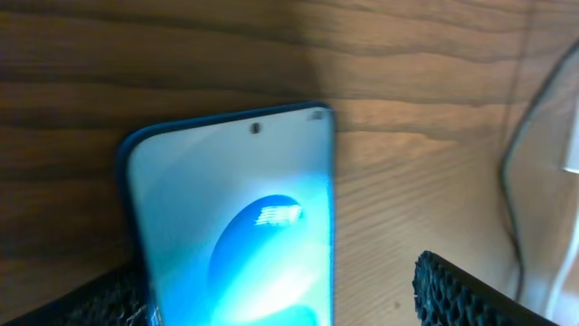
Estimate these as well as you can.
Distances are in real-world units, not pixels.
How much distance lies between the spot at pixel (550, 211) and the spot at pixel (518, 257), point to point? Close to 68 millimetres.
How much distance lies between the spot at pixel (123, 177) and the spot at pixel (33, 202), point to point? Close to 22 millimetres.
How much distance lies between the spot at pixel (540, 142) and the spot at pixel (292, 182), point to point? Close to 260 millimetres.
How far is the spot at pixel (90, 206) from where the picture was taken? About 82 millimetres.
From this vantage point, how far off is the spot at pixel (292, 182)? It's roughly 107 millimetres from the lens.
